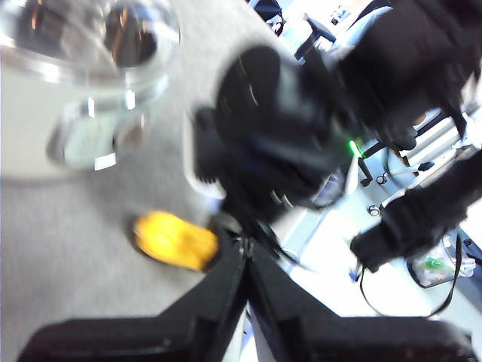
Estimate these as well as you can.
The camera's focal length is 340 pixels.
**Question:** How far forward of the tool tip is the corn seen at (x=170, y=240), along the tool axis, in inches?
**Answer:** 7 in

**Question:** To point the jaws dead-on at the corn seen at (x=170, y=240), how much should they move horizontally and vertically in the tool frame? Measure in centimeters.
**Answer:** left by 7 cm, down by 9 cm

